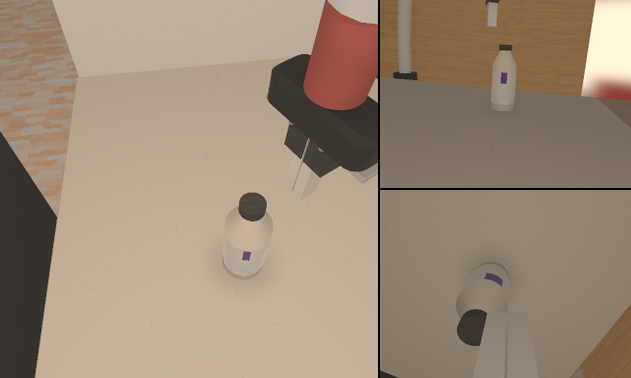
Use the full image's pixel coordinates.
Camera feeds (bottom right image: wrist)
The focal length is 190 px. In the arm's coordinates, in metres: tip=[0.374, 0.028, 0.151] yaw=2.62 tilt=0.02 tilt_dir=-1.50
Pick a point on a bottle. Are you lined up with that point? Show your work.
Bottle: at (481, 301)
Where the gripper would land: (509, 260)
Gap right in the picture ≈ -0.026 m
Gap up in the picture ≈ -0.014 m
Picture right, in the arm's axes = (cos(yaw), sin(yaw)) = (cos(2.62), sin(2.62)) = (-0.867, 0.498)
Picture up, in the arm's axes = (-sin(yaw), cos(yaw)) = (-0.498, -0.867)
Move = gap right × picture right + gap up × picture up = -0.026 × (-0.867, 0.498) + (-0.014) × (-0.498, -0.867) = (0.030, -0.001) m
Target = tip + move = (0.374, 0.028) + (0.030, -0.001) = (0.404, 0.027) m
Length of the move = √(0.030² + (-0.001)²) = 0.030 m
Lined up (within 0.02 m)? 0.030 ≥ 0.02, so no
